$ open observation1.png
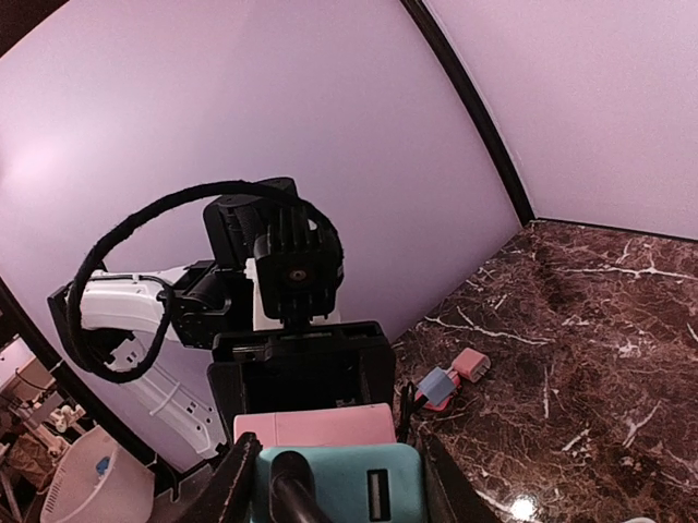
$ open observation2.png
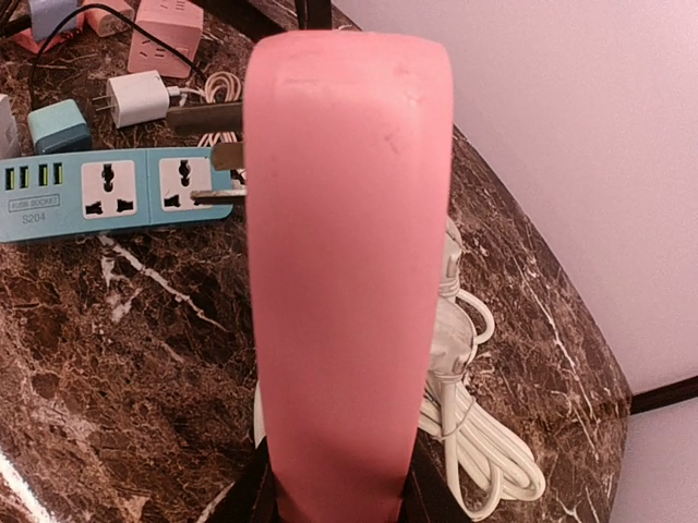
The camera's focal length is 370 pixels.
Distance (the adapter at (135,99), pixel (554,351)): 527 millimeters
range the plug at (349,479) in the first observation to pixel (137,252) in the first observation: 638 millimeters
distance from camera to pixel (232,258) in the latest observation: 255 millimeters
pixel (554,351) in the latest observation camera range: 420 millimeters
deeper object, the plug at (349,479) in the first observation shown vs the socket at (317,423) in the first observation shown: the socket
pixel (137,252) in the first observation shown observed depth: 598 millimeters
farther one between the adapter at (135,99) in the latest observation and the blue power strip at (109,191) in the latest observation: the adapter
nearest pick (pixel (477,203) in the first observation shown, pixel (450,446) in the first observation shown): pixel (450,446) in the first observation shown
